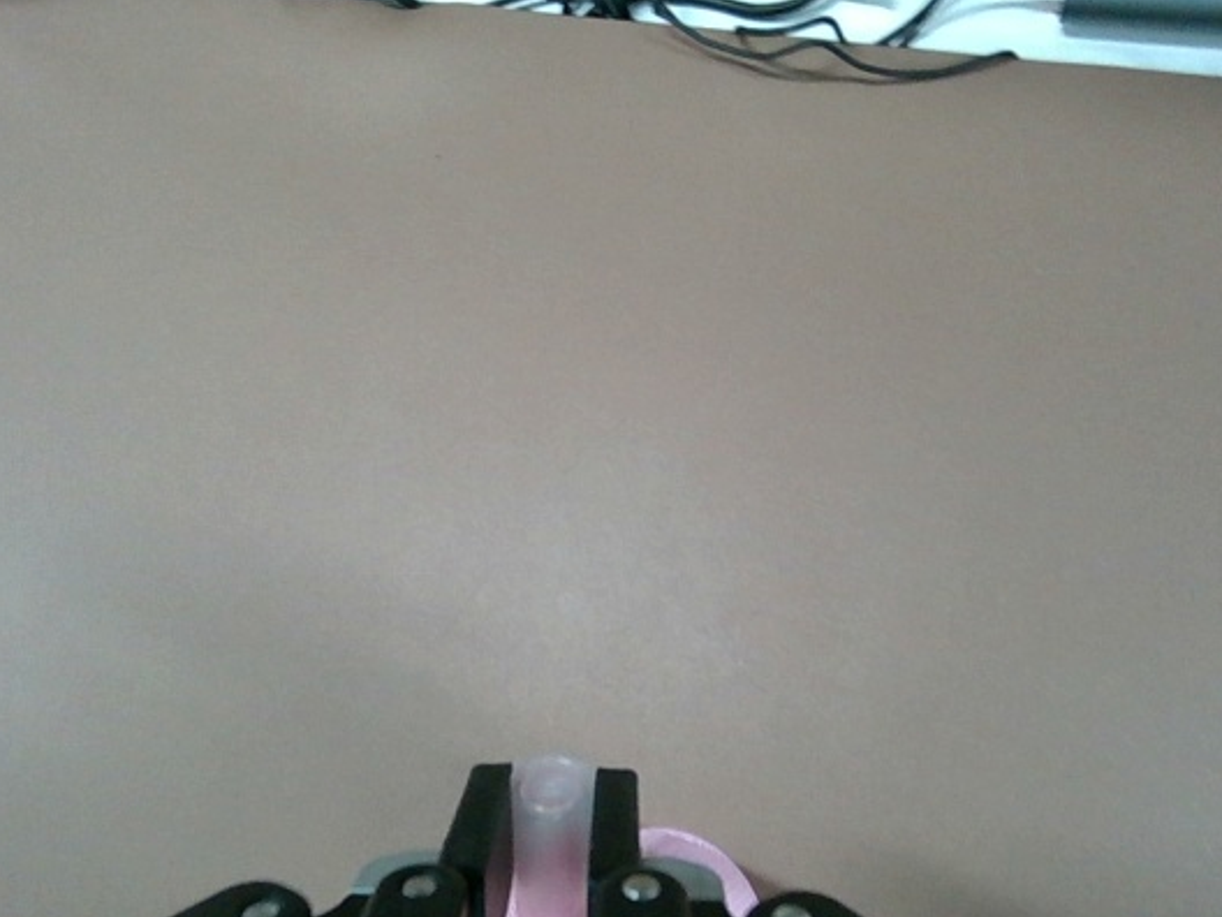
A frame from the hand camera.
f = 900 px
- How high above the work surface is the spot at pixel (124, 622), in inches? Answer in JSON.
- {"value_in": 0.0}
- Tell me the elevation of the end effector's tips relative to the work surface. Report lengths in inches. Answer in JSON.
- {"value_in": 7.9}
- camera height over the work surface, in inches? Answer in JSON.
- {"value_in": 14.4}
